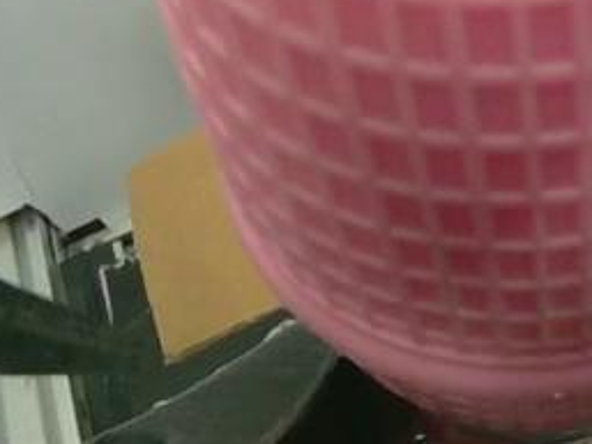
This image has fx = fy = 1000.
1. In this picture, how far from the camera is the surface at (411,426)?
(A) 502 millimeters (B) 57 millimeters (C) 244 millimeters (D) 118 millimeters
(D) 118 millimeters
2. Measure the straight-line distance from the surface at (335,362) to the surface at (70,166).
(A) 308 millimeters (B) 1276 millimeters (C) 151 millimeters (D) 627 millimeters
(D) 627 millimeters
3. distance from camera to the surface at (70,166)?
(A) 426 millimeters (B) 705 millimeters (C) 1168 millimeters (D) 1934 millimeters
(B) 705 millimeters
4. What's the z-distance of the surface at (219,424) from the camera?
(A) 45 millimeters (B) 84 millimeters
(B) 84 millimeters
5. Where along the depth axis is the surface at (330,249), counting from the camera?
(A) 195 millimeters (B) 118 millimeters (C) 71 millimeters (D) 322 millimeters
(C) 71 millimeters
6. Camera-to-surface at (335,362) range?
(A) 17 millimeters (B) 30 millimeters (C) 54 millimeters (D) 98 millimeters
(D) 98 millimeters
